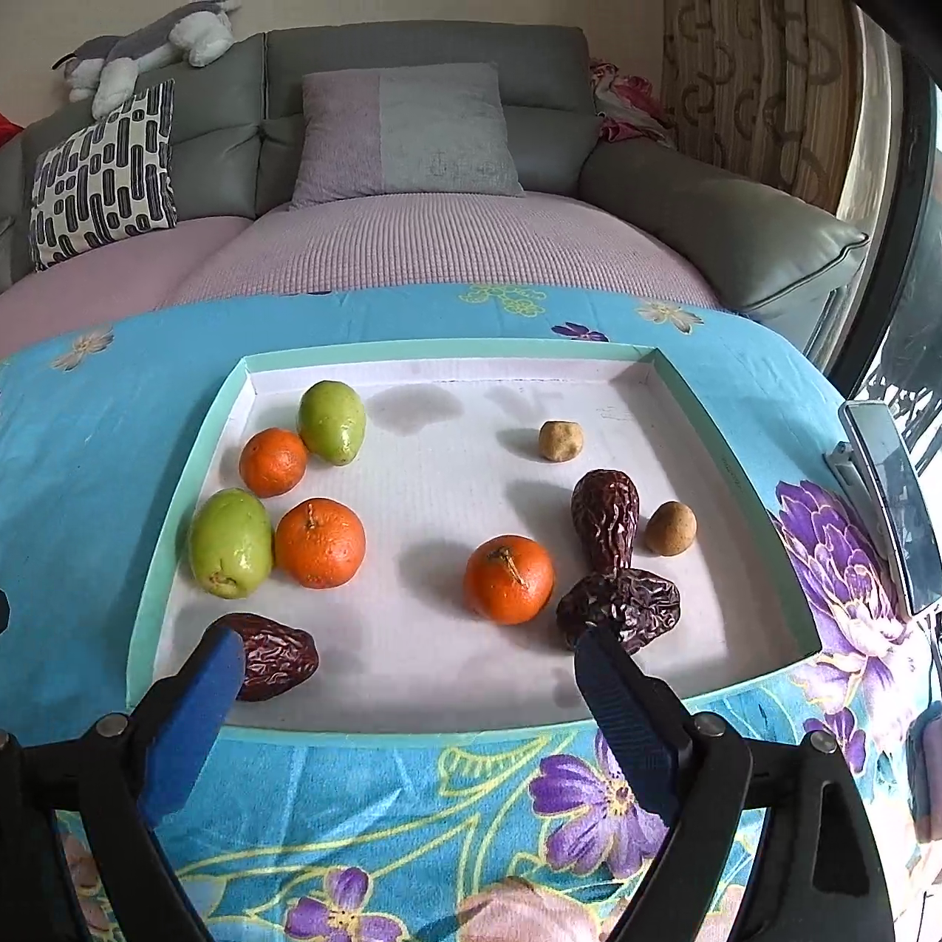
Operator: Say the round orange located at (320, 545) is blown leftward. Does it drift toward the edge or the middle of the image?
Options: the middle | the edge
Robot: the edge
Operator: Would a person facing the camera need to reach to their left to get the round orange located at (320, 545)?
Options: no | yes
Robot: no
